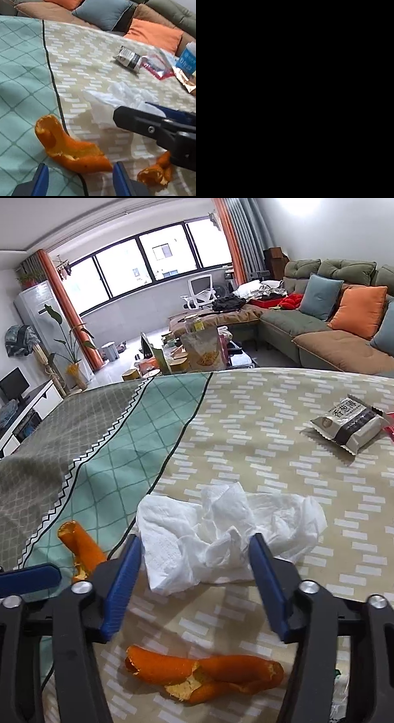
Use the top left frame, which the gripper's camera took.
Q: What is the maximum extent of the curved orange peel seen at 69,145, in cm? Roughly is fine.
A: ~6 centimetres.
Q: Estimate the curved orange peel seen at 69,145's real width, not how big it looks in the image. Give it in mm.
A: ~23 millimetres.
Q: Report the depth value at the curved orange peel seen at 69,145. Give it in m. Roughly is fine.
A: ~0.13 metres.
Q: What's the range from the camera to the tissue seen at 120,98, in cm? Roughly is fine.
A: ~19 centimetres.
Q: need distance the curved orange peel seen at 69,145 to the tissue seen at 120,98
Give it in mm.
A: ~82 millimetres.
